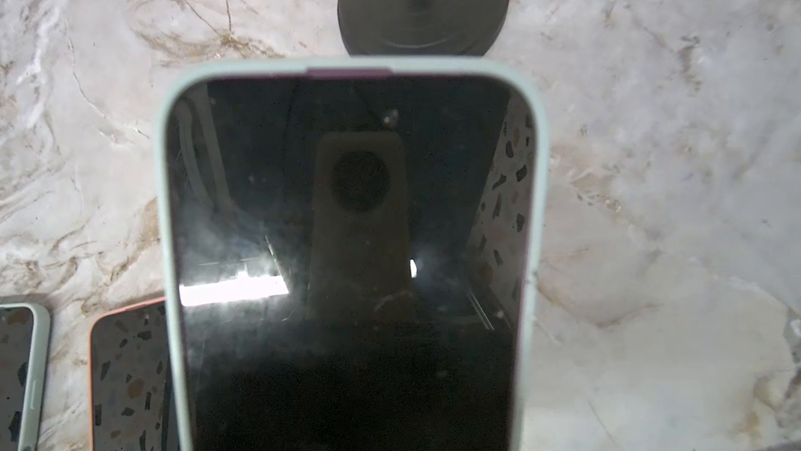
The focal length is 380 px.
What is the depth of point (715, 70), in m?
0.214
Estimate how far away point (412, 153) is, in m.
0.074
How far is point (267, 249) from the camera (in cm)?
7.8
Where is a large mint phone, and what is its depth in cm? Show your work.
Location: (382, 365)
Opposite edges: (168, 332), (532, 332)
Size in the image = 532 - 168 = 364 px
Physical size ≈ 7.6 cm
Depth = focal length * physical size / size in the image = 380 * 7.6 / 364 = 7.9 cm
